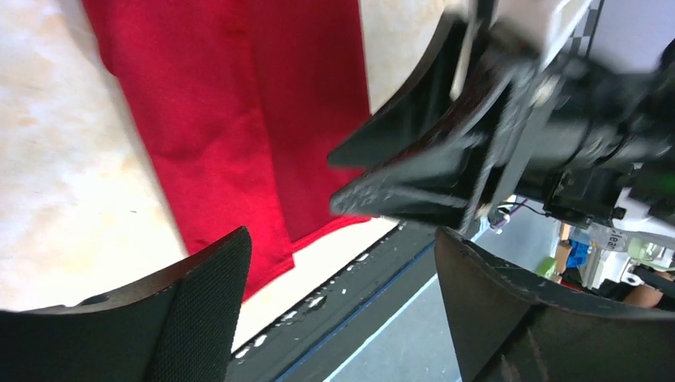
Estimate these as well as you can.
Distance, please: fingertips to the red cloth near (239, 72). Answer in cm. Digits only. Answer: 12.6
